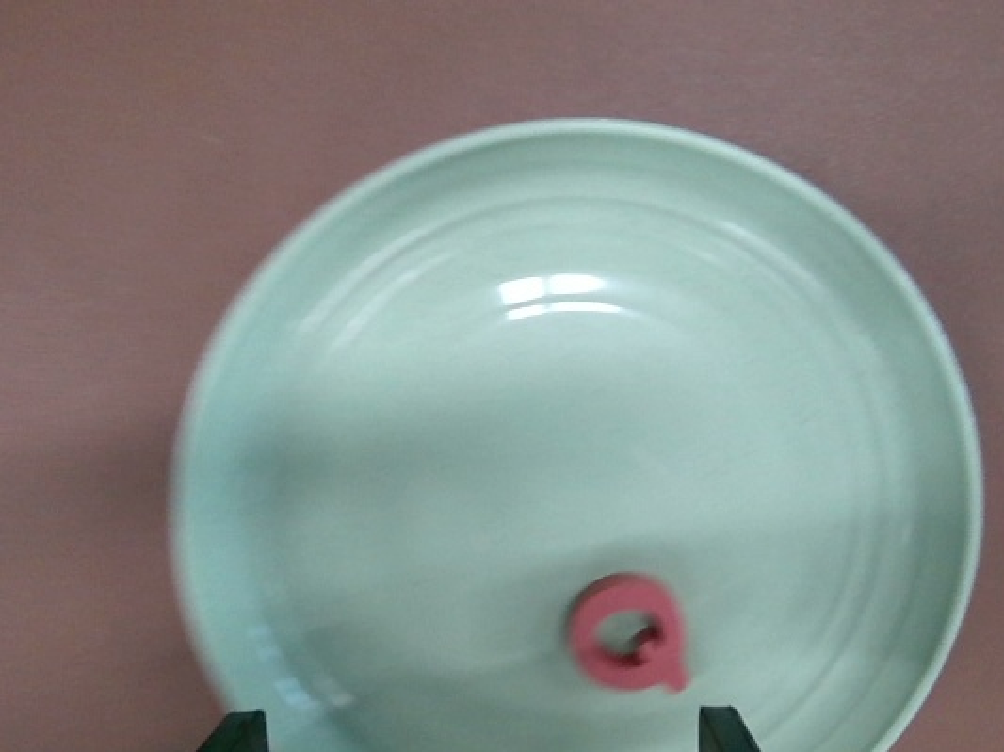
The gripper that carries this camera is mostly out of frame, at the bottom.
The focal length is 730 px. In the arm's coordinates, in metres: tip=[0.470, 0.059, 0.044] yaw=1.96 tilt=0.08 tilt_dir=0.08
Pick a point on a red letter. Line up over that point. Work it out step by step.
Red letter: at (631, 636)
Going straight down, the gripper lands at: (495, 637)
Offset right in the picture ≈ 0.039 m
Offset up in the picture ≈ 0.000 m
Picture right, in the arm's axes = (cos(yaw), sin(yaw)) = (cos(1.96), sin(1.96)) = (-0.379, 0.925)
Picture up, in the arm's axes = (-sin(yaw), cos(yaw)) = (-0.925, -0.379)
Move = offset right * picture right + offset up * picture up = 0.039 * (-0.379, 0.925) + 0.000 * (-0.925, -0.379) = (-0.015, 0.036) m
Goal = tip + move = (0.470, 0.059) + (-0.015, 0.036) = (0.455, 0.095) m
Distance to move = sqrt((-0.015)^2 + 0.036^2) = 0.039 m
Lined up before the move (within 0.02 m)? 0.039 >= 0.02, so no
